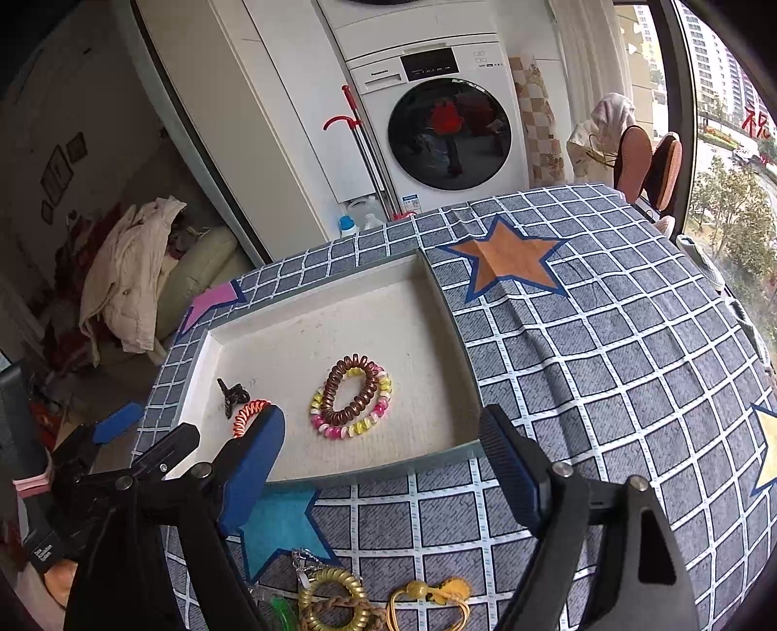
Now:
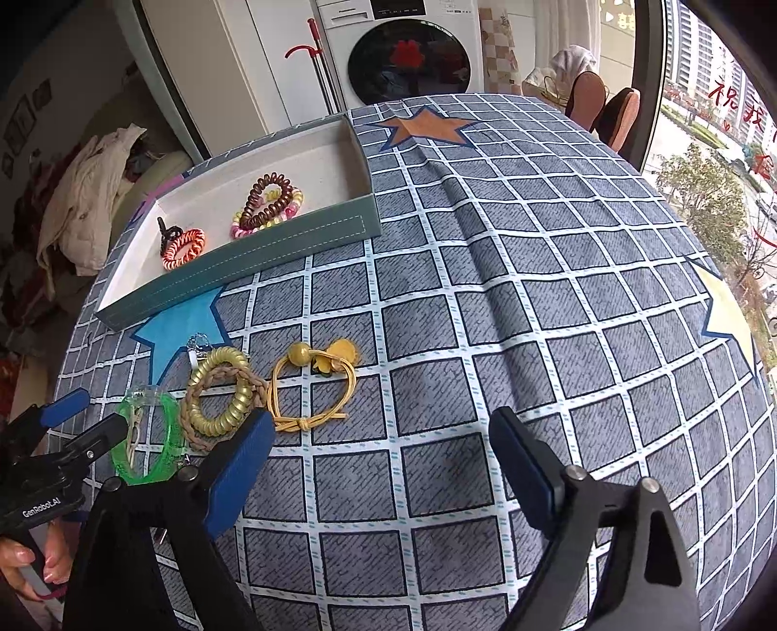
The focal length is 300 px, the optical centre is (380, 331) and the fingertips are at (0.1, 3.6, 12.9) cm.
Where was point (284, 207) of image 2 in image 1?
[372, 400]
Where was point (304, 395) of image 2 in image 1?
[420, 617]
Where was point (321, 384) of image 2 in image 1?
[436, 609]
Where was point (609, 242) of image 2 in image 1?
[693, 424]
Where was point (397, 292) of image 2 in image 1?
[506, 529]
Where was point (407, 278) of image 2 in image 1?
[516, 515]
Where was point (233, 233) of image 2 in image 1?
[316, 426]
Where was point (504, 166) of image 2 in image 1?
[601, 328]
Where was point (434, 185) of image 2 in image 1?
[535, 372]
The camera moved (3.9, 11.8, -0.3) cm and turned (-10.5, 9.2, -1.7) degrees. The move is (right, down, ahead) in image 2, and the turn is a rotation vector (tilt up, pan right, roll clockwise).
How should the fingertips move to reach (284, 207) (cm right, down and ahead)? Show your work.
Match in image 1: (372, 400)
Lens distortion: too large to triangulate
Estimated depth ~ 23.8 cm
Right of the camera ~ -8.4 cm
Down from the camera ~ -11.0 cm
From the fingertips = (right, down, depth) - fingertips = (-8.4, -11.0, 23.8) - (0.1, 3.6, 12.9) = (-8.5, -14.6, 10.9) cm
Between the fingers? no
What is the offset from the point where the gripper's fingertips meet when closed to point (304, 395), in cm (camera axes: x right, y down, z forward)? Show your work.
Match in image 1: (420, 617)
Lens distortion: too large to triangulate
Estimated depth ~ 15.4 cm
Right of the camera ~ -4.1 cm
Down from the camera ~ 3.4 cm
From the fingertips = (right, down, depth) - fingertips = (-4.1, 3.4, 15.4) - (0.1, 3.6, 12.9) = (-4.2, -0.2, 2.5) cm
Between the fingers? no
